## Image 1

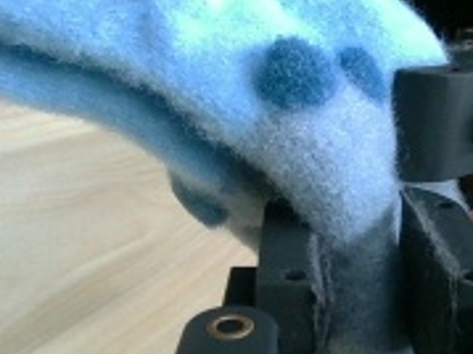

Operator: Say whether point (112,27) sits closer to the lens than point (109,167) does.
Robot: Yes.
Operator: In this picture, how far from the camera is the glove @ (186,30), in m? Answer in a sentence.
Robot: Relative to the camera, the glove @ (186,30) sits at a depth of 0.095 metres.
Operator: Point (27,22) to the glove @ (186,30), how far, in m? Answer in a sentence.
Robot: Measured point to point, point (27,22) and the glove @ (186,30) are 0.024 metres apart.
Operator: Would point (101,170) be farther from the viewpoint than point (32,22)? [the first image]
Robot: Yes.
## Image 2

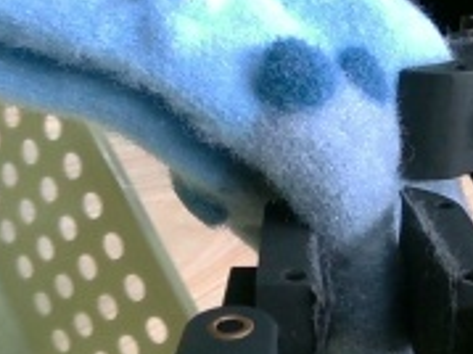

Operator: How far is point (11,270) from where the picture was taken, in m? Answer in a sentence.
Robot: In camera coordinates, point (11,270) has a depth of 0.222 metres.
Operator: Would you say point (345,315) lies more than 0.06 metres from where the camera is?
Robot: Yes.
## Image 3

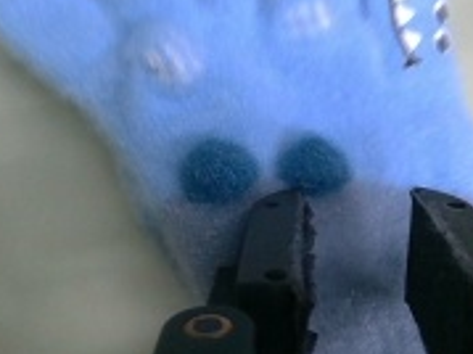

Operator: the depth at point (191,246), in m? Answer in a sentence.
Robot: The estimated depth of point (191,246) from the camera is 0.089 metres.
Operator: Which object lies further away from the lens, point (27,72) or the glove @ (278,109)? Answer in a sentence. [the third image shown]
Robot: Of point (27,72) and the glove @ (278,109), the one with the larger depth is point (27,72).
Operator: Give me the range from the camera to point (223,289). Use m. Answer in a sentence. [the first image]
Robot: Point (223,289) is at a depth of 0.304 metres.
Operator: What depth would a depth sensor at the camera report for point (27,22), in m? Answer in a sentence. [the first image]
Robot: Relative to the camera, point (27,22) sits at a depth of 0.094 metres.
